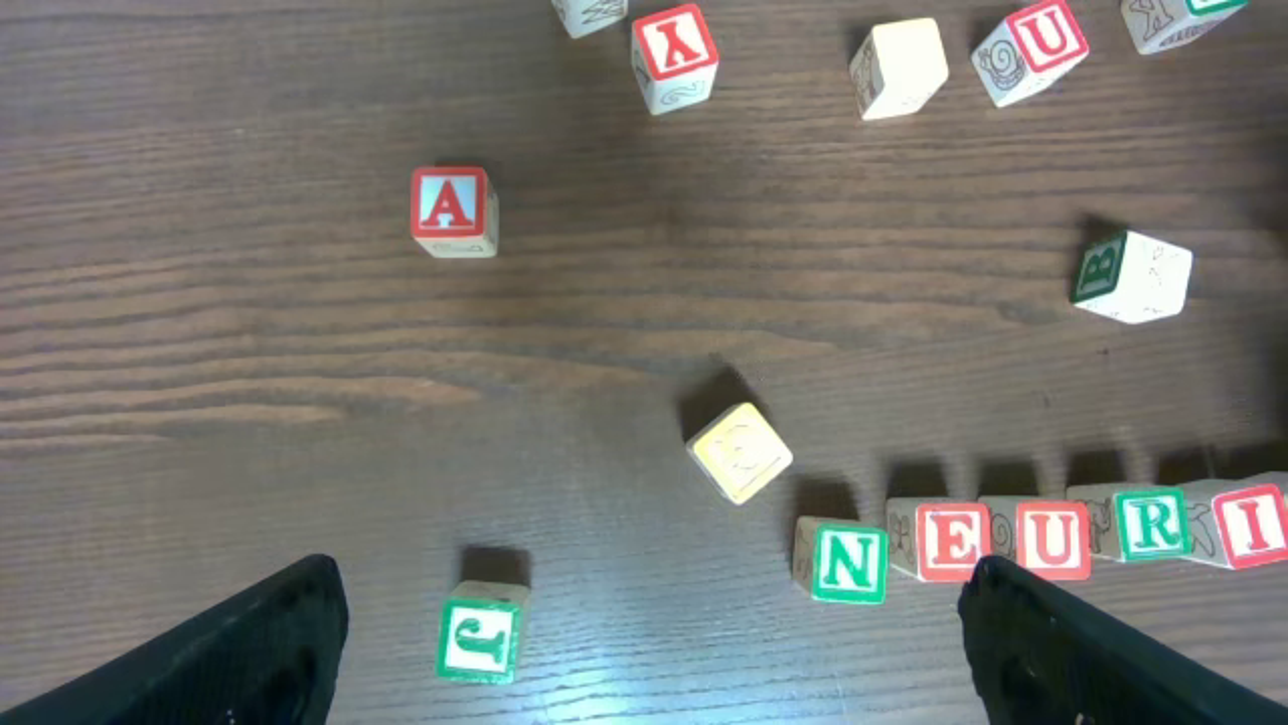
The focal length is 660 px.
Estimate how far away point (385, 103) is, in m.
0.300
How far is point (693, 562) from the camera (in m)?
0.285
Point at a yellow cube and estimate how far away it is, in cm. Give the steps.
Position in the image: (739, 448)
Edge pixels: (713, 419), (766, 484)
Size in pixels = √((766 − 713)² + (484 − 419)²) = 84 px
True size ≈ 3.3 cm
Distance = focal length × true size / size in pixels = 660 × 3.3 / 84 = 25.9 cm
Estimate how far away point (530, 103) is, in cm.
30.4
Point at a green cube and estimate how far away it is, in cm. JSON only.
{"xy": [479, 639], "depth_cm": 24.8}
